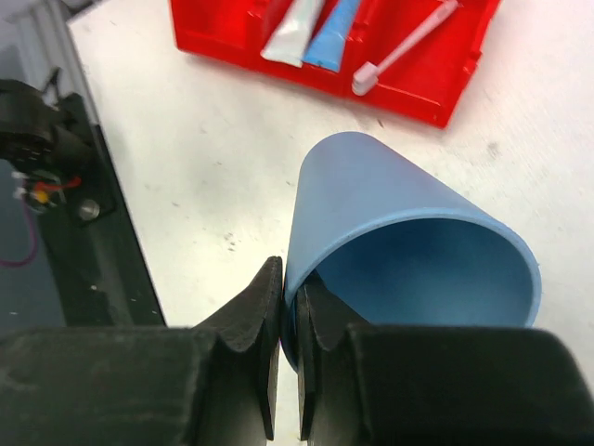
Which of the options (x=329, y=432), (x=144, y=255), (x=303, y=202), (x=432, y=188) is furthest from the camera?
(x=144, y=255)

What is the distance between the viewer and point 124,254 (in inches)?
19.08

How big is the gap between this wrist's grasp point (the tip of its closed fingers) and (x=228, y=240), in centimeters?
31.8

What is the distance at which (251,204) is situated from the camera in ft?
1.502

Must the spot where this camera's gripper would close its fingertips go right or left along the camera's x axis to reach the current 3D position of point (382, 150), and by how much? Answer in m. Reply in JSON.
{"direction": "right", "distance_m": 0.045}

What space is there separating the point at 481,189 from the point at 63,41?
64.4cm

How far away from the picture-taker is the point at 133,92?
52.6cm

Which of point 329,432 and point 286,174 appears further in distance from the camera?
point 286,174

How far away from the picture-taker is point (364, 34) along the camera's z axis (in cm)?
37.3

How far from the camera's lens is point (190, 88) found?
50.5 cm

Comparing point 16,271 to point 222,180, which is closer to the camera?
point 222,180

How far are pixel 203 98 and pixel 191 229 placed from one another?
18.0cm

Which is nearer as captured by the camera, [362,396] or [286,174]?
[362,396]

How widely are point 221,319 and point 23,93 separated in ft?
1.532

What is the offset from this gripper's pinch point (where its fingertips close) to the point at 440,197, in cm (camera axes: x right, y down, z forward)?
(4.7, -2.6, -3.9)

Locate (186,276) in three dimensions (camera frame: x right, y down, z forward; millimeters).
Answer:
(-138, 69, 463)

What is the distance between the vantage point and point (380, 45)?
441 mm

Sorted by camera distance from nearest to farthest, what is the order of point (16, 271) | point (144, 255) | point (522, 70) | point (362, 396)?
point (362, 396) → point (522, 70) → point (144, 255) → point (16, 271)

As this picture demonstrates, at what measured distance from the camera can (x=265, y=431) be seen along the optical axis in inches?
3.16

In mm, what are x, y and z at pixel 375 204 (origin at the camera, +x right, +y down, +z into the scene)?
(24, -5, 110)

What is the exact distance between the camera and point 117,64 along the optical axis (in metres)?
0.541

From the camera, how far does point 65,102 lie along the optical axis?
537mm

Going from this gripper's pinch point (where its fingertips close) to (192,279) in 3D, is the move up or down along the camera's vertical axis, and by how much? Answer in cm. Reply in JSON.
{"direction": "down", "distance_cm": 5.4}

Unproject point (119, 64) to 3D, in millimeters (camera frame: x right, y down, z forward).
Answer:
(-262, -234, 540)

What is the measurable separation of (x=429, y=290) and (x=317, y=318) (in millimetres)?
98

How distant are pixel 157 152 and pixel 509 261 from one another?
18.58 inches

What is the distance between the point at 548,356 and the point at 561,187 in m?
0.441
